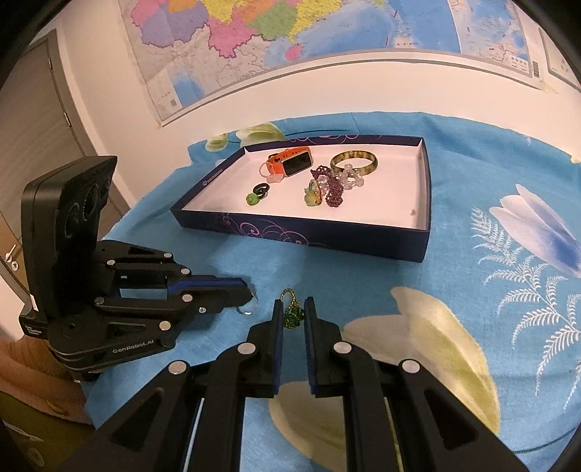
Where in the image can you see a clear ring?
[249,309]

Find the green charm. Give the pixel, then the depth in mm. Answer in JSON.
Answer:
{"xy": [292, 315], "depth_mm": 127}

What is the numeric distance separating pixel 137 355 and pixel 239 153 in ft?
1.166

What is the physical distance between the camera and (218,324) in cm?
16.0

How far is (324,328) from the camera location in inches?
3.71

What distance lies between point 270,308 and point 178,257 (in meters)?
0.143

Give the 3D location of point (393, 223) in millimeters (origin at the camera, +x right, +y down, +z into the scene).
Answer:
(89, -25, 180)

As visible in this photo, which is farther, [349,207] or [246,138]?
[246,138]

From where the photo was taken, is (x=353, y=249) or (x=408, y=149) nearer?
(x=353, y=249)

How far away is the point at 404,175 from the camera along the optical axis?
22.4 cm

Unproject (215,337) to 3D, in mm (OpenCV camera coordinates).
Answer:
(-58, 65, 152)

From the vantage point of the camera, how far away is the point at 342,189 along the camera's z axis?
8.63 inches

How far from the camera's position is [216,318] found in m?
0.164

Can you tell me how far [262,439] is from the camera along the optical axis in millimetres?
93

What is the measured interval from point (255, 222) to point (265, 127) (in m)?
0.306

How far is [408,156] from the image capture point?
0.247m

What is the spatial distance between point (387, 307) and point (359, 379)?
8.2 centimetres

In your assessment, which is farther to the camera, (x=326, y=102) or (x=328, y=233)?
(x=326, y=102)

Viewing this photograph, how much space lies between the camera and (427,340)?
10.7 cm
